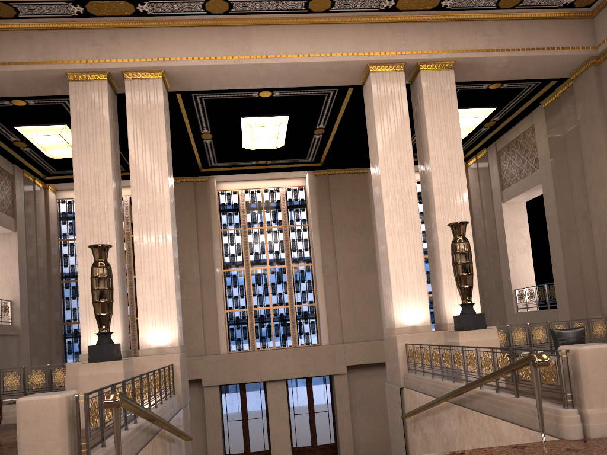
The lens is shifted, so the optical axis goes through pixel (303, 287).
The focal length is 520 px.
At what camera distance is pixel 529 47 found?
10.6 metres

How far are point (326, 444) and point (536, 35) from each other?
12.3 meters

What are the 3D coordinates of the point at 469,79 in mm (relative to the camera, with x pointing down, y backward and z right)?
(-4556, -11414, 3621)

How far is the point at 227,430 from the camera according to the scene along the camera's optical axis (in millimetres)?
16206

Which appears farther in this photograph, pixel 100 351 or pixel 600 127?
pixel 600 127

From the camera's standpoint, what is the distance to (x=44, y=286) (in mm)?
15520

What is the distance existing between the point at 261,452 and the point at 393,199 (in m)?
9.63

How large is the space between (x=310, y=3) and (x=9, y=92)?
6.15 meters

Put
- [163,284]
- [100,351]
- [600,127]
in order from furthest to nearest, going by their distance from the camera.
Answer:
[600,127], [163,284], [100,351]

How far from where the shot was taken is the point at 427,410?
8274 millimetres

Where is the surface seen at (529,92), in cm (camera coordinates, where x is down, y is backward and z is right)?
(-476, -1275, 552)

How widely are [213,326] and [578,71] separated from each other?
460 inches

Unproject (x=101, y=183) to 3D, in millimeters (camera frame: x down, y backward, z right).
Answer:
(-1930, -9682, -3753)

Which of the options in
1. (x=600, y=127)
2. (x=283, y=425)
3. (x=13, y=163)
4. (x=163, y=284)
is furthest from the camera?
(x=283, y=425)

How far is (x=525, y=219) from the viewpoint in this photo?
1552cm

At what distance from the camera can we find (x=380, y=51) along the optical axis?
405 inches

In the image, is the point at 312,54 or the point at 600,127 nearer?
the point at 312,54

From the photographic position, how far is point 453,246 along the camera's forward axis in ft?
29.1

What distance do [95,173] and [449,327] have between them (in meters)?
7.27

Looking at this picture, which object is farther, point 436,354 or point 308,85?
point 308,85

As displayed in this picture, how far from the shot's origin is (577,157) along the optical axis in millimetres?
11797

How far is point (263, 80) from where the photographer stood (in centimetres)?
1070

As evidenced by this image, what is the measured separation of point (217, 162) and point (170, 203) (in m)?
6.48
